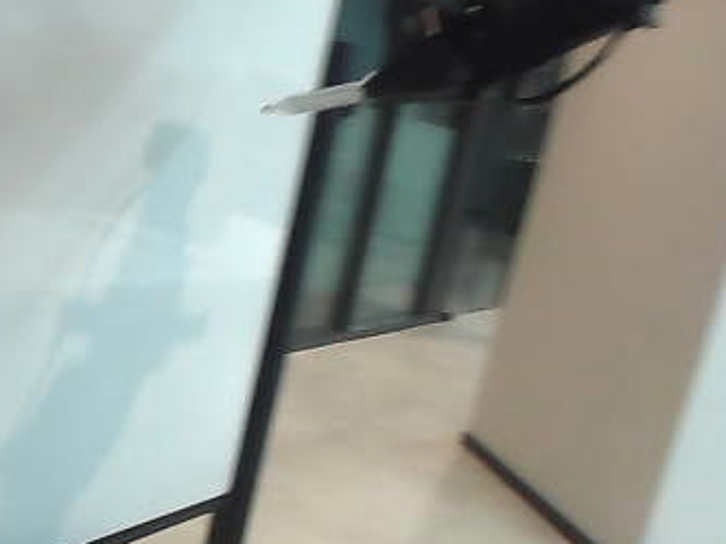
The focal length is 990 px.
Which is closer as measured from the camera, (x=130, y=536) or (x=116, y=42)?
(x=116, y=42)

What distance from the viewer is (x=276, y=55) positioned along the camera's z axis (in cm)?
89.9

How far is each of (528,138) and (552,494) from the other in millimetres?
3163

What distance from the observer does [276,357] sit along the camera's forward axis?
1032 millimetres

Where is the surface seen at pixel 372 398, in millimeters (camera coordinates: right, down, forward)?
(43, 535, 4174)

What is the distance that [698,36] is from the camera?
9.387 feet

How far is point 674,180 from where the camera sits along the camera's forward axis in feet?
9.364

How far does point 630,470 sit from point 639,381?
25.5 cm

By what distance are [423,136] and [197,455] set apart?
4.506 meters

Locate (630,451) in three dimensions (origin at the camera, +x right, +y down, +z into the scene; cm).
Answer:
(75.8, 51.2, 286.5)

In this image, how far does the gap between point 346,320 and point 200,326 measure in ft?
14.042

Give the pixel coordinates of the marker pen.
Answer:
(326, 97)

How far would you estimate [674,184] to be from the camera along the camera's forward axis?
285.2 centimetres

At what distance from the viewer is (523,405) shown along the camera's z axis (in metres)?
3.409

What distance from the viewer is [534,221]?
11.434 ft

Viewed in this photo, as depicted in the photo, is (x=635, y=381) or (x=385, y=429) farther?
(x=385, y=429)

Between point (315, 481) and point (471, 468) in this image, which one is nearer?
point (315, 481)

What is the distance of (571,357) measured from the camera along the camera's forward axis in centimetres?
319.0
